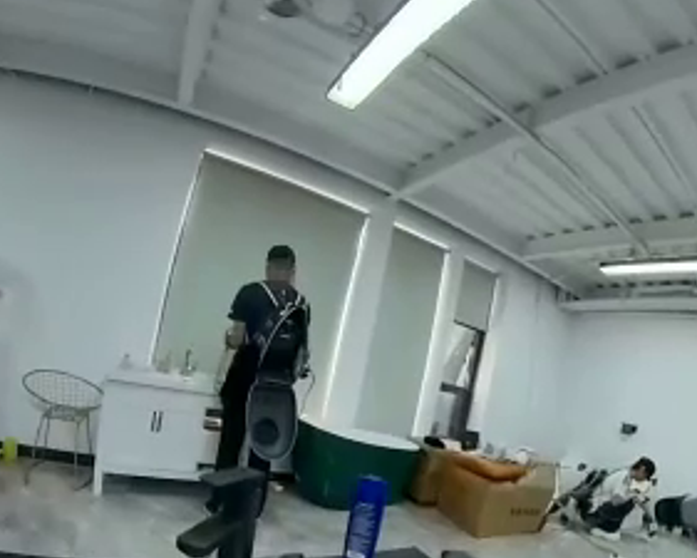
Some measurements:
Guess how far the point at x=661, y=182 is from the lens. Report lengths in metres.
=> 2.487 m.
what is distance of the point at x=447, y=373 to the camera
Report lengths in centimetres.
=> 429.6 cm.
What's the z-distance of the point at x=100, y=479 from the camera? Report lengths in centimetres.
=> 195.2 cm.
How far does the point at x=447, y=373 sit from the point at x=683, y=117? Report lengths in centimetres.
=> 343.5 cm.
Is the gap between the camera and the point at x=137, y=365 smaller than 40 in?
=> No.
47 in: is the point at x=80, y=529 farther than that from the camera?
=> Yes.
